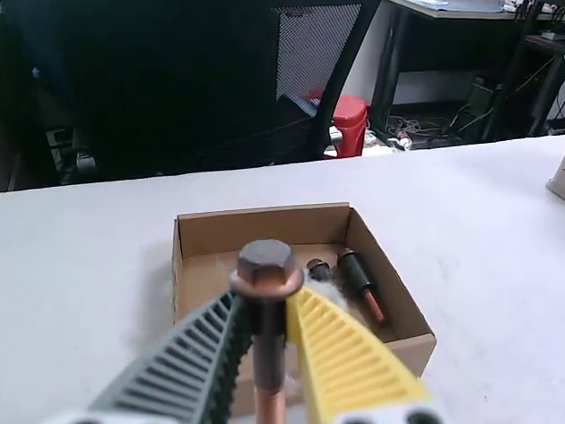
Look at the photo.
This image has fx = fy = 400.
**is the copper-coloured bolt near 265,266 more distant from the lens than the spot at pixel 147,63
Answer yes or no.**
no

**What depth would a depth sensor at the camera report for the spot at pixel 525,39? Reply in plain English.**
The z-distance from the camera to the spot at pixel 525,39 is 148.0cm.

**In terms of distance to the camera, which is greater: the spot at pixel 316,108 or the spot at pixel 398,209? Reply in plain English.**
Comparing the spot at pixel 398,209 and the spot at pixel 316,108, the more distant object is the spot at pixel 316,108.

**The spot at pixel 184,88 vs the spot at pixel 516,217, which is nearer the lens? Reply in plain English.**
Checking the spot at pixel 184,88 against the spot at pixel 516,217, the one with less depth is the spot at pixel 516,217.

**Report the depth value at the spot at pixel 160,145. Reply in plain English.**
Measured from the camera, the spot at pixel 160,145 is 67.8cm away.

